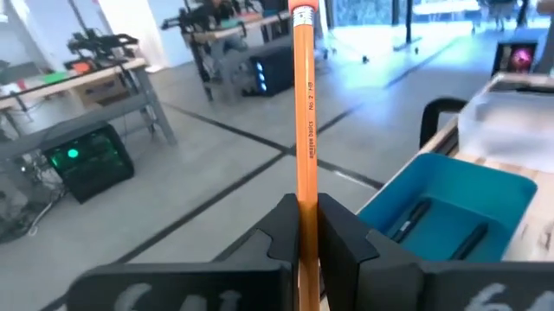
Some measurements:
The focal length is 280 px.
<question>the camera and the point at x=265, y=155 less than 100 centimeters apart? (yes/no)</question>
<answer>No</answer>
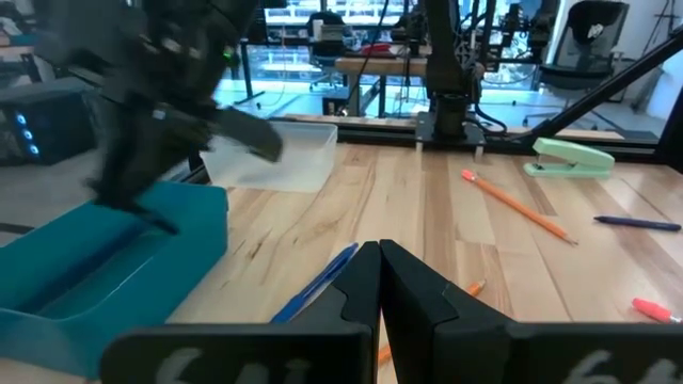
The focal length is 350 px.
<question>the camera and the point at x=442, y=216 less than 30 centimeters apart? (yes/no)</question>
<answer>No</answer>
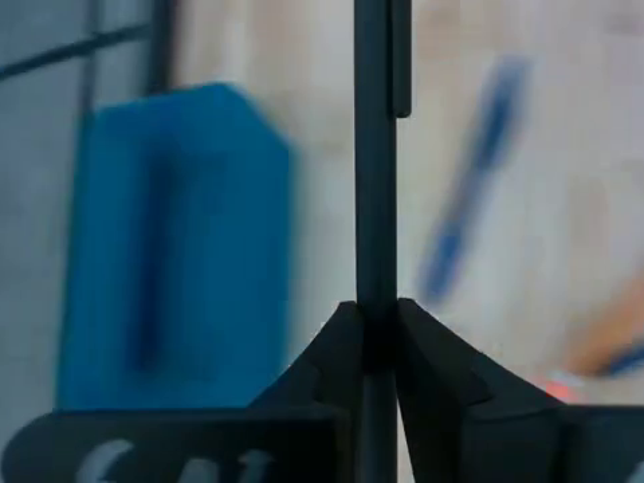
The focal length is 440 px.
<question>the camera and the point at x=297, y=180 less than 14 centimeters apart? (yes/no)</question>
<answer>No</answer>
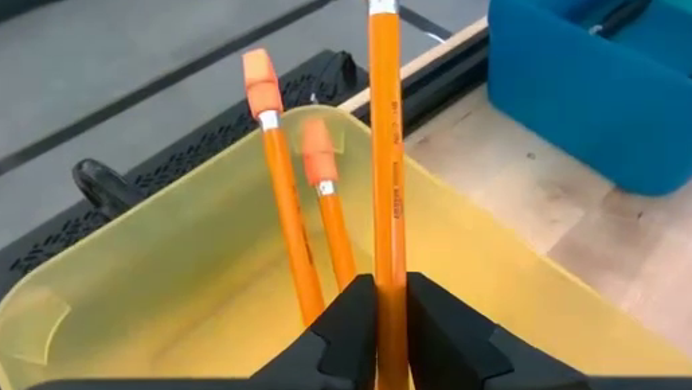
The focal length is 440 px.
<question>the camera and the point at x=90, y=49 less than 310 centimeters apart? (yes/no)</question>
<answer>Yes</answer>
